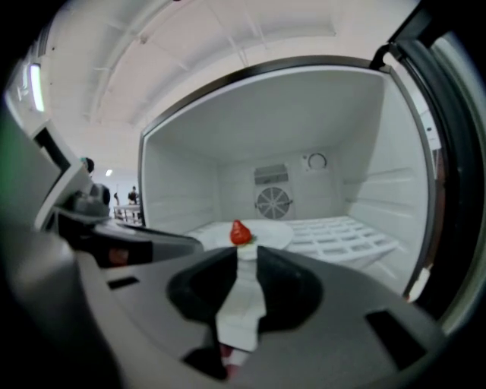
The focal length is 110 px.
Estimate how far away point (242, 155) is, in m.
0.292
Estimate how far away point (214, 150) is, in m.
0.250
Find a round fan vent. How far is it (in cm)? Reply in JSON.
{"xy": [272, 201], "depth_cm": 28.0}
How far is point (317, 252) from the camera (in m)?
0.117
